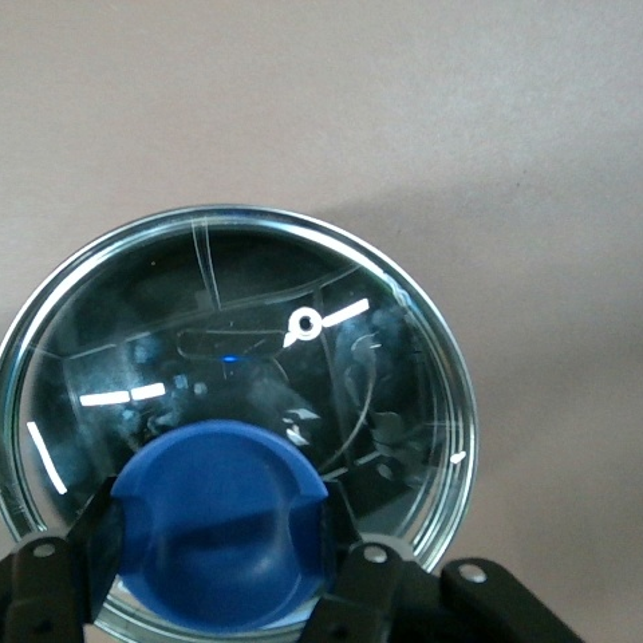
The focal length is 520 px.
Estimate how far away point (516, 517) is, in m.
0.307
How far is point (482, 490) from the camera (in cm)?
30.4
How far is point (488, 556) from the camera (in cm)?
31.2
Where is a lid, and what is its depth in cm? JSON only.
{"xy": [259, 320], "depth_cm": 18.5}
